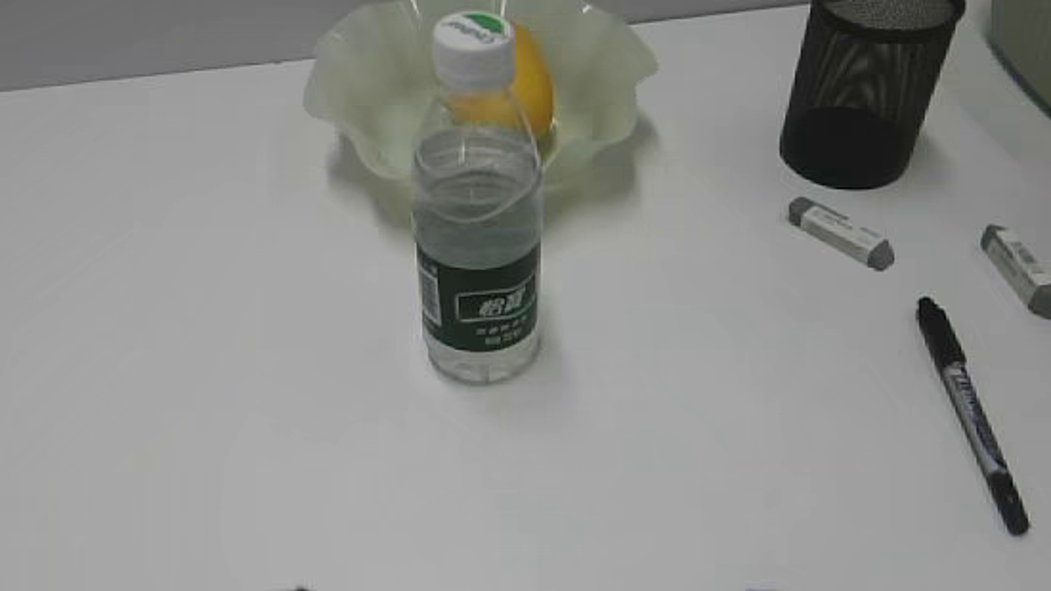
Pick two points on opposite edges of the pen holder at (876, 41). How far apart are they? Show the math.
Actual size ≈ 7.4 cm
Edges: (798, 65), (930, 93)
Size in pixels = √((930 - 798)² + (93 - 65)²) = 135 px
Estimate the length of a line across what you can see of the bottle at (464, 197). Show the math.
Actual size ≈ 5.5 cm
Edges: (413, 197), (541, 197)
Size in pixels = 541 - 413 = 128 px
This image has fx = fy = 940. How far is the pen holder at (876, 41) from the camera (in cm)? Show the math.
Distance from the camera = focal length × actual size / size in pixels = 940 × 7.4 / 135 = 51.5 cm
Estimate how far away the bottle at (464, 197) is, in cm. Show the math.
Distance from the camera = focal length × actual size / size in pixels = 940 × 5.5 / 128 = 40.4 cm
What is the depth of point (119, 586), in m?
0.398
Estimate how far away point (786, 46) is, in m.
0.677
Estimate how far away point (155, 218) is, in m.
0.562
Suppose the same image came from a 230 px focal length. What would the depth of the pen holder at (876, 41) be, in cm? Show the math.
Distance from the camera = focal length × actual size / size in pixels = 230 × 7.4 / 135 = 12.6 cm
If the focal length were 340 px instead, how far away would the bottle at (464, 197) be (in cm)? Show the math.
Distance from the camera = focal length × actual size / size in pixels = 340 × 5.5 / 128 = 14.6 cm
